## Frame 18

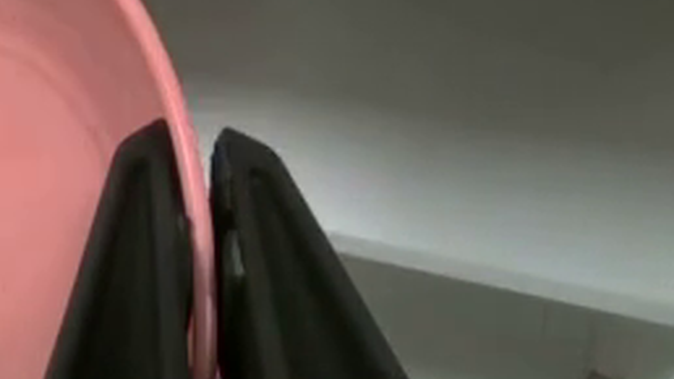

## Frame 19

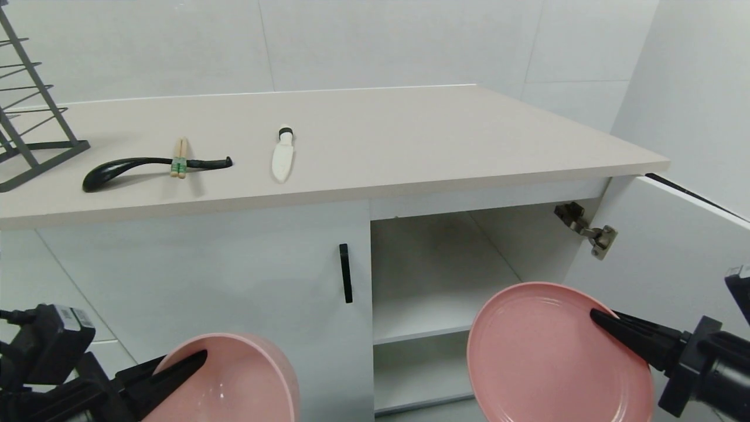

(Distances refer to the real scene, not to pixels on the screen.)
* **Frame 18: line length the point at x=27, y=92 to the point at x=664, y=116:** 37.3 centimeters
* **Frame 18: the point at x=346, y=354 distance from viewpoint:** 9.0 centimeters
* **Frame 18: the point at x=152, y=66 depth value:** 11.1 centimeters
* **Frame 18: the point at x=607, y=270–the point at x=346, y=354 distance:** 33.7 centimeters
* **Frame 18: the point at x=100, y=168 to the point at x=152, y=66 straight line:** 2.7 centimeters
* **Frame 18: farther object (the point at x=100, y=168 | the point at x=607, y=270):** the point at x=607, y=270
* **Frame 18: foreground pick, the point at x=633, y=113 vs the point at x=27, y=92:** the point at x=27, y=92
